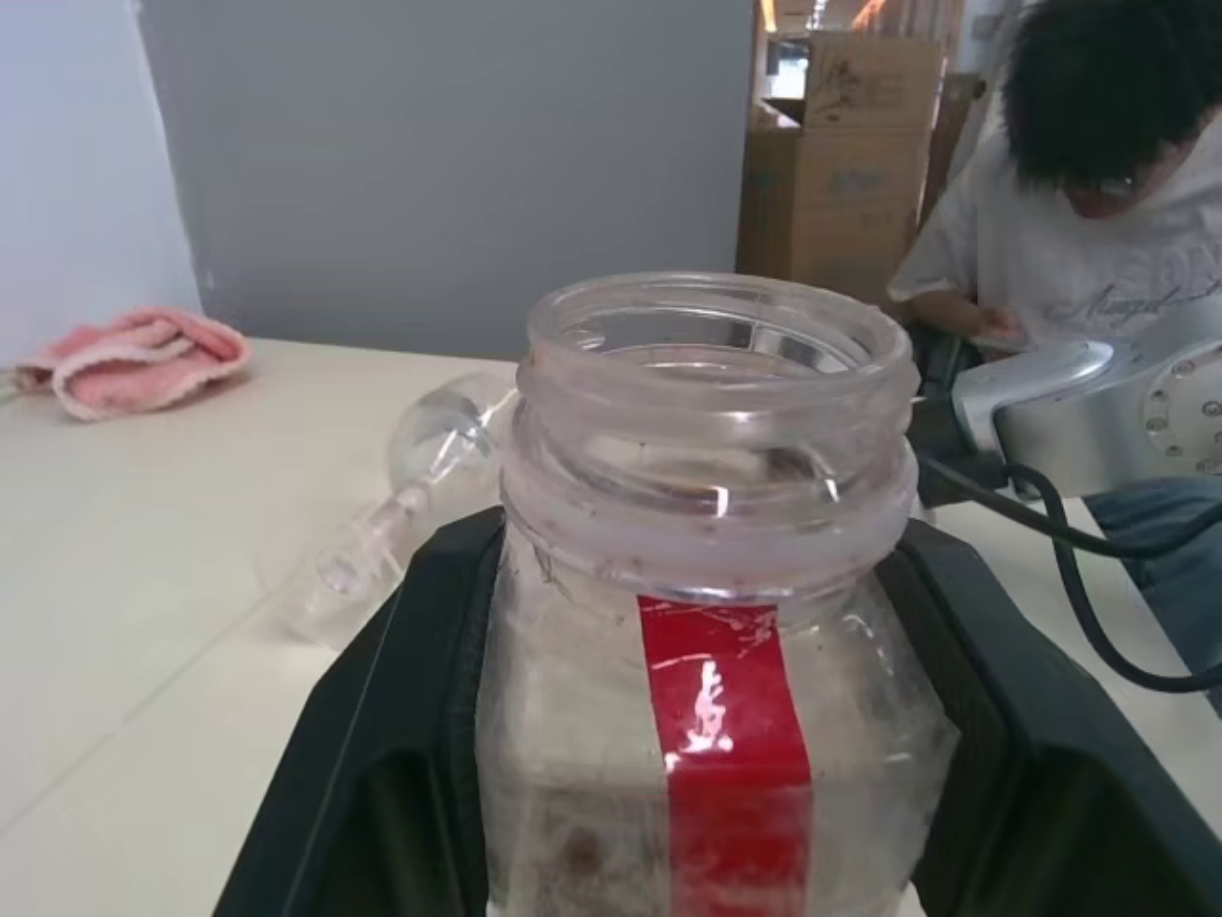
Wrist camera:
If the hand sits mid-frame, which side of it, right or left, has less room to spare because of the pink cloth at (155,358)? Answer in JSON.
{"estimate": "left"}
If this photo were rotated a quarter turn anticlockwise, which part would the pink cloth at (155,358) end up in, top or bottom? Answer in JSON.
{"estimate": "bottom"}
